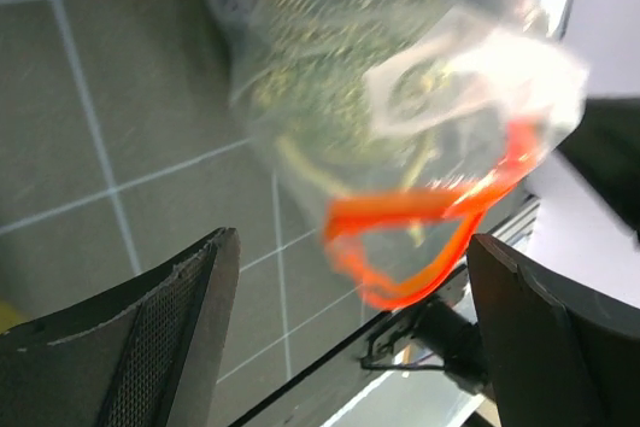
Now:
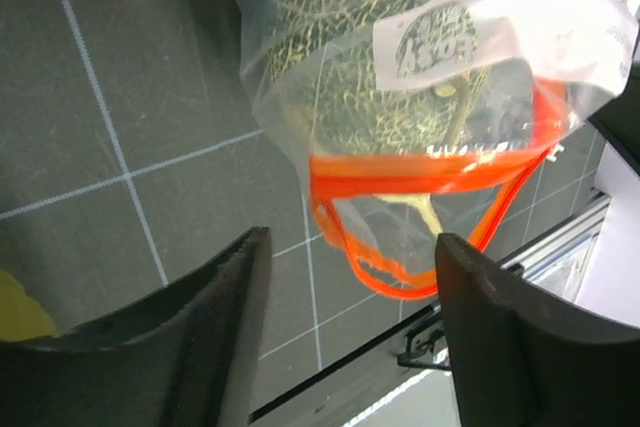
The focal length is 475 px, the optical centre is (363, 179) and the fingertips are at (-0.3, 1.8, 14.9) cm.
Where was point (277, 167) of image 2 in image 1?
[253, 178]
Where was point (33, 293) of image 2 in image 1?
[15, 313]
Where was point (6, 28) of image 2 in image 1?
[4, 47]
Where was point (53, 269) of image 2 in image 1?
[37, 289]
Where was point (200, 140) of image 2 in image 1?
[183, 153]
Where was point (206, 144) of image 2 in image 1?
[188, 157]
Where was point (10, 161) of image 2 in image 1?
out of view
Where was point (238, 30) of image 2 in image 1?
[227, 54]
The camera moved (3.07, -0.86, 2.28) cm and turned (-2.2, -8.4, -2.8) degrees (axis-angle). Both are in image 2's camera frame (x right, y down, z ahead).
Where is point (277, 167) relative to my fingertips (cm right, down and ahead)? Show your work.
Same point in image 1: (253, 178)
Lens distortion: small
With the camera's turn undone = (253, 178) rotated by (2.2, 8.4, 2.8) degrees = (325, 156)
Shift in x = 325 - 277 = 48 px
Pixels from centre = 325 - 363 = -38 px
Depth = (focal length · move right - pixels from centre · move ahead) / shift = (475 · 3.07 - (-38) · 2.28) / 48 = (1458.25 - (-86.64)) / 48 = 1544.89 / 48 = 32.2 cm
Right of the camera = (x - centre x) · depth / focal length = (277 - 363) · 32.2 / 475 = -5.8 cm
Down from the camera = (y - centre y) · depth / focal length = (167 - 179) · 32.2 / 475 = -0.8 cm
From the fingertips = (right, down, depth) - fingertips = (-5.8, -0.8, 32.2) - (-0.3, 1.8, 14.9) = (-5.5, -2.6, 17.3) cm
Is that point where the fingertips would close? no
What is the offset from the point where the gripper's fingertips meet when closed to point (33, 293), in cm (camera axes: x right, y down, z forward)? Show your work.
Same point in image 1: (15, 313)
Lens distortion: small
With the camera's turn undone = (15, 313) rotated by (2.2, 8.4, 2.8) degrees = (110, 269)
Shift in x = 110 - 33 = 77 px
Pixels from centre = 110 - 363 = -253 px
Depth = (focal length · move right - pixels from centre · move ahead) / shift = (475 · 3.07 - (-253) · 2.28) / 77 = (1458.25 - (-576.84)) / 77 = 2035.09 / 77 = 26.4 cm
Right of the camera ≈ -18.6 cm
Down from the camera ≈ 6.4 cm
From the fingertips = (right, down, depth) - fingertips = (-18.6, 6.4, 26.4) - (-0.3, 1.8, 14.9) = (-18.3, 4.6, 11.5) cm
Is that point where the fingertips would close? no
